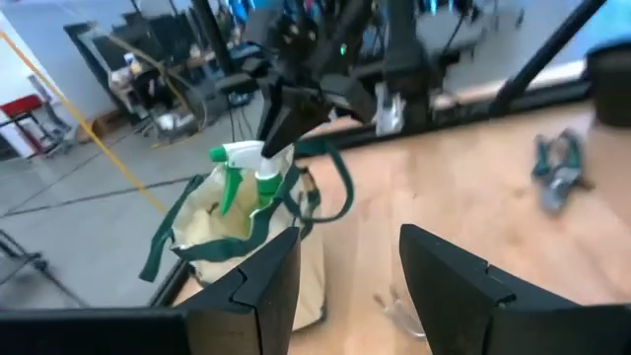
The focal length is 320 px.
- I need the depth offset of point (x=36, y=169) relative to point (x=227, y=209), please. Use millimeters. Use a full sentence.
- Relative to point (x=227, y=209), point (x=36, y=169) is further back by 4719 mm.
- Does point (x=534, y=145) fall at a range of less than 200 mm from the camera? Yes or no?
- no
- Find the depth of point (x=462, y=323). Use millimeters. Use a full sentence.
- The distance from the camera to point (x=462, y=323) comes out to 68 mm.
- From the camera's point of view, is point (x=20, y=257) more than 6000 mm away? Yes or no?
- no
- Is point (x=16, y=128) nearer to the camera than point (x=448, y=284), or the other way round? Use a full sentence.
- Comparing point (x=448, y=284) and point (x=16, y=128), the smaller distance from the camera belongs to point (x=448, y=284).
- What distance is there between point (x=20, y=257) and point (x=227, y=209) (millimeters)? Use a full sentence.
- From point (x=20, y=257) to point (x=227, y=209) it is 3131 mm.
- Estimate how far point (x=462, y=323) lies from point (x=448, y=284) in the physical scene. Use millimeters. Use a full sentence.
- The distance from point (x=448, y=284) to point (x=462, y=323) is 9 mm.
